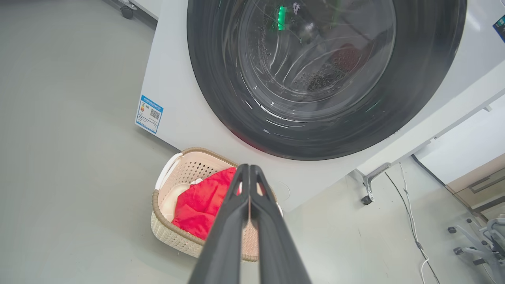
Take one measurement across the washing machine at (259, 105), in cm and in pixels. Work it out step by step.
True span: about 67.4 cm
Edge pixels: (138, 105), (444, 105)
Span in the image = 444 - 138 = 306 px
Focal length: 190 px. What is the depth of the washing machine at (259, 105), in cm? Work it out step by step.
Distance = focal length * true span / span in the image = 190 * 67.4 / 306 = 41.8 cm
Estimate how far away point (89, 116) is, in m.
0.496
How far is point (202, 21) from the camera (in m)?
0.339
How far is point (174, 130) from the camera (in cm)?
51.8
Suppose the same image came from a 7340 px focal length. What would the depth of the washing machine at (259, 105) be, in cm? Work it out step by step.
Distance = focal length * true span / span in the image = 7340 * 67.4 / 306 = 1616.7 cm
